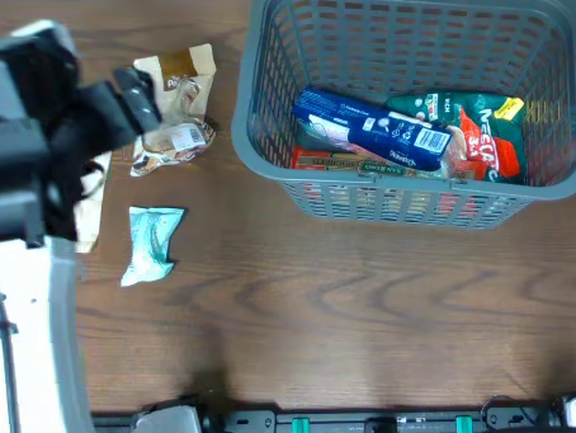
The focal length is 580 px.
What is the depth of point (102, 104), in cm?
55.1
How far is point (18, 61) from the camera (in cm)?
43.1
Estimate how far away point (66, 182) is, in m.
0.431
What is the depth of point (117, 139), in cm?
56.8
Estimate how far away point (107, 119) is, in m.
0.558
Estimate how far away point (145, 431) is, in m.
0.594
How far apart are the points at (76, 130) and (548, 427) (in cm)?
61.7
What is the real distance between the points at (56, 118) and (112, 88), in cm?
6.5
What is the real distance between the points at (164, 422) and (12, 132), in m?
0.350
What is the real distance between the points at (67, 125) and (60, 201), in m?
0.117
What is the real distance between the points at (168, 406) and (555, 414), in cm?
46.5
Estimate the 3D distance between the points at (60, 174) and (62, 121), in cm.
10.3
